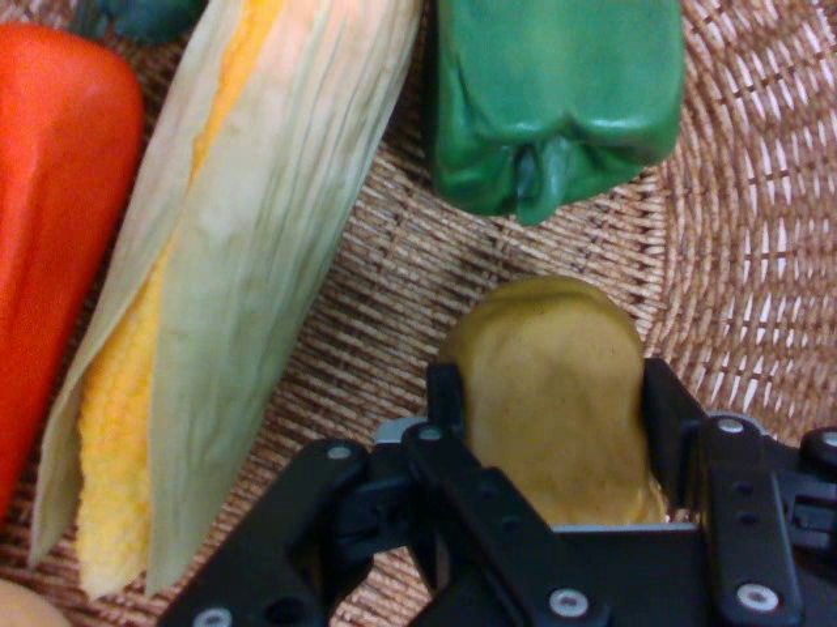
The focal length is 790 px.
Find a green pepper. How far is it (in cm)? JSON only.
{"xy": [556, 93], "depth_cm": 18.8}
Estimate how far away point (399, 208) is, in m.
0.243
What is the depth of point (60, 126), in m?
0.189
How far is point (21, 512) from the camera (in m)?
0.220
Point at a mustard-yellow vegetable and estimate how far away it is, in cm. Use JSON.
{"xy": [556, 391], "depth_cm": 18.9}
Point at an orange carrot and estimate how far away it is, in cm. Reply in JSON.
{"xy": [52, 197], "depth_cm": 19.0}
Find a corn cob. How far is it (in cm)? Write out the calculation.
Position in the image: (222, 261)
Endpoints: (115, 243), (304, 319)
Apparent span = √((304 - 115)² + (319 - 243)²) = 204 px
Physical span ≈ 4.8 cm
Distance = focal length × physical span / apparent span = 790 × 4.8 / 204 = 18.6 cm
